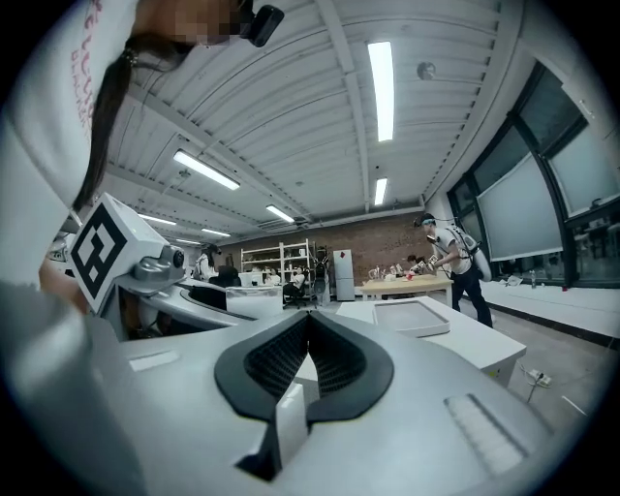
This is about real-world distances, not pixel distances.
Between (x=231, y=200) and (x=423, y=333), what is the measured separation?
363.3 cm

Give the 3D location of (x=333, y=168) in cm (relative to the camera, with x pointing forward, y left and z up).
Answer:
(223.9, -38.2, 128.7)

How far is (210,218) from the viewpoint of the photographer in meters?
3.83

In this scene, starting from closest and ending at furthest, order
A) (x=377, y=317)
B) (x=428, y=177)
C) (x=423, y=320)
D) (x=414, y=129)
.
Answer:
1. (x=423, y=320)
2. (x=377, y=317)
3. (x=414, y=129)
4. (x=428, y=177)

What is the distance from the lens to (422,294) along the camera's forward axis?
8.567 ft

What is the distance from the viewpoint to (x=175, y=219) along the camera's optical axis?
3446mm

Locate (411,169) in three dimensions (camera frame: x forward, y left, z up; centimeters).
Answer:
(217.5, -183.3, 139.9)

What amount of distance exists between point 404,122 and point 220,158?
2.39 meters

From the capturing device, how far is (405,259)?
11.390 ft

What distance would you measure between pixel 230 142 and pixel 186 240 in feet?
14.58

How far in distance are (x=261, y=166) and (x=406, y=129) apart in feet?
7.00

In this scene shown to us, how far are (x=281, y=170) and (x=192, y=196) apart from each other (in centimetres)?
209.8

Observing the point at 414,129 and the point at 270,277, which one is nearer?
the point at 414,129

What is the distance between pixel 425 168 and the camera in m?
2.10

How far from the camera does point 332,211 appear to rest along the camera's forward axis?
4.12m

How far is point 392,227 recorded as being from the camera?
369.2 centimetres

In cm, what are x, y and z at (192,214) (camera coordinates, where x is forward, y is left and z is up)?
(338.2, 330.4, 86.9)

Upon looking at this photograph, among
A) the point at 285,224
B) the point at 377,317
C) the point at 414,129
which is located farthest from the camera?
the point at 285,224

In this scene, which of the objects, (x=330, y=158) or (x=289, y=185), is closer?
(x=330, y=158)

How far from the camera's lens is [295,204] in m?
3.42

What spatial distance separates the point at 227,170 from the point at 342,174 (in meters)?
1.94

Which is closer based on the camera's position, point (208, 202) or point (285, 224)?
point (208, 202)

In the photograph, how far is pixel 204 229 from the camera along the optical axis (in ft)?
13.55
